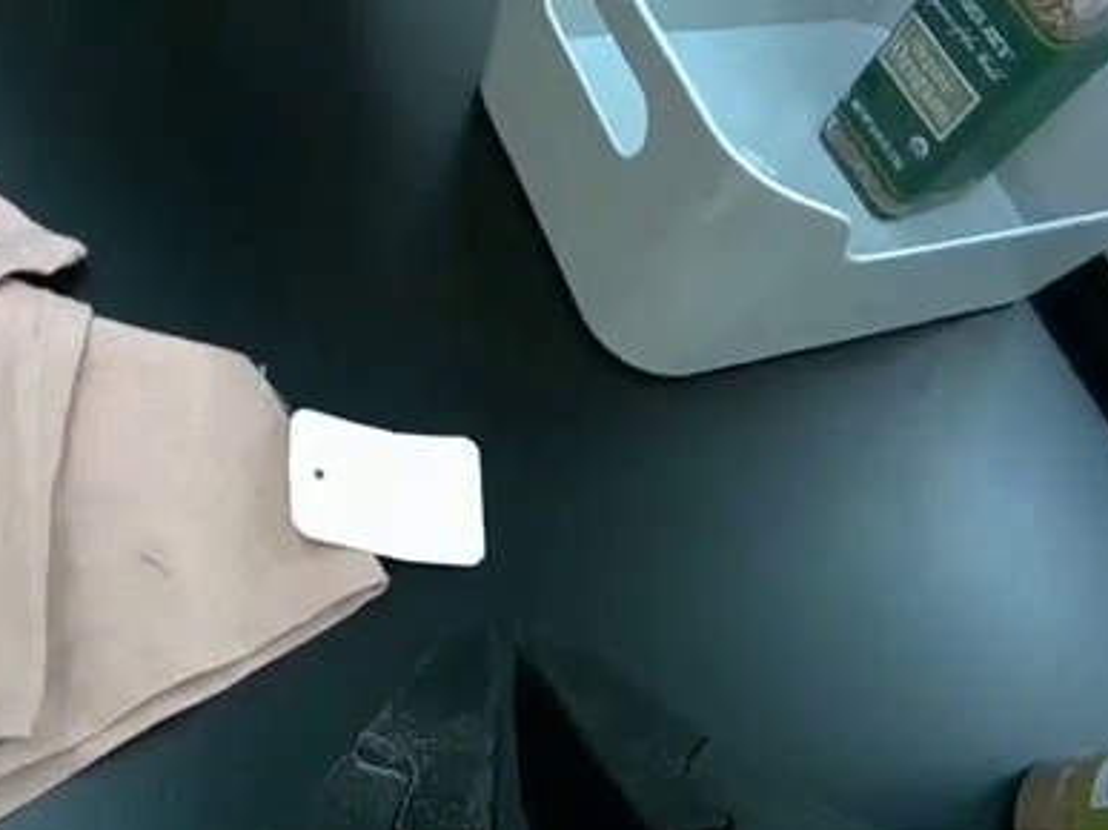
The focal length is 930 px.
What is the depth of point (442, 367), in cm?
24.7
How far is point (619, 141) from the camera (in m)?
0.231
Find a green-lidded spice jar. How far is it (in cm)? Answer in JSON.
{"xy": [983, 61], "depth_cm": 25.4}
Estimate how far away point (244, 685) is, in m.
0.203
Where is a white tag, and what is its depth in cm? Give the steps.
Location: (385, 485)
Edge pixels: (289, 473), (481, 508)
Apparent size = √((481 − 289)² + (508 − 473)²) = 195 px
Actual size ≈ 4.8 cm
Distance from the camera = focal length × actual size ÷ apparent size = 930 × 4.8 ÷ 195 = 22.9 cm
